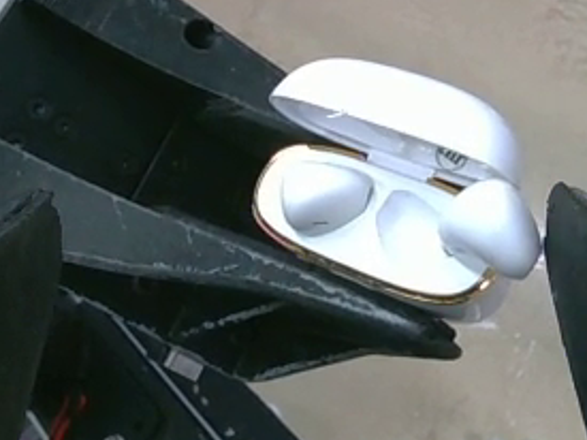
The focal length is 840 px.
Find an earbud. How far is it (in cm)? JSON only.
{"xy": [487, 229], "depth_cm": 14.6}
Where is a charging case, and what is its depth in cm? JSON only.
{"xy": [421, 135], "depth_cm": 15.2}
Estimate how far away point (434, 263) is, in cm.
15.8
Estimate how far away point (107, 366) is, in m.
0.57
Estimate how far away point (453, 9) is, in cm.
59.6
